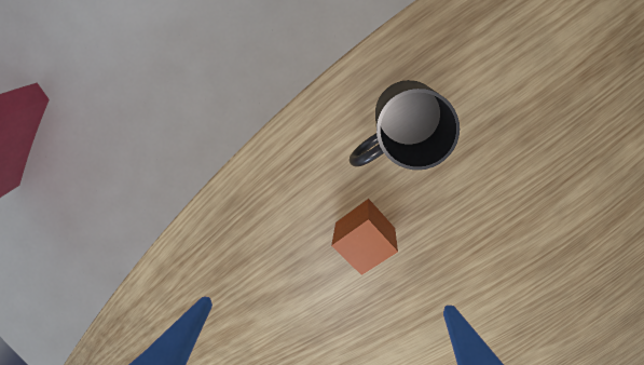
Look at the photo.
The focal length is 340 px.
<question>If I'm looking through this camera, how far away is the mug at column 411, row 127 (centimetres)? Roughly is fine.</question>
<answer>34cm</answer>
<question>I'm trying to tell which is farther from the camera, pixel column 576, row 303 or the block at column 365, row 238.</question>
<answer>pixel column 576, row 303</answer>
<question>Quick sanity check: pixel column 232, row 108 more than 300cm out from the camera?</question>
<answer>no</answer>
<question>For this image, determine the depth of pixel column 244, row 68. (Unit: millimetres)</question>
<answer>1115mm</answer>
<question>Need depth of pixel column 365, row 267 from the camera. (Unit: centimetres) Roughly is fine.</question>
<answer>36cm</answer>
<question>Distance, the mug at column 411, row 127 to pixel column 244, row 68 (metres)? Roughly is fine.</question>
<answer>0.91m</answer>
